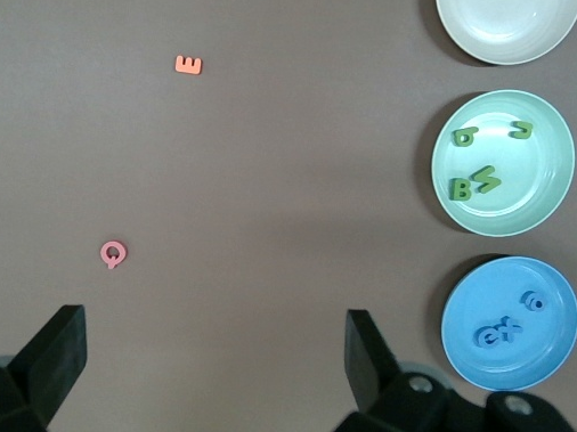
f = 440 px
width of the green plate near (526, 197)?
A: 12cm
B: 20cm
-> B
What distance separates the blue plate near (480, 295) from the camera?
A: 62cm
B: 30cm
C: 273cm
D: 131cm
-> A
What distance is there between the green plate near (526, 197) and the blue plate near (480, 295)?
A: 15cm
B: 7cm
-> A
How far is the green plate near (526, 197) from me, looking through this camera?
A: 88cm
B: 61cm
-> B
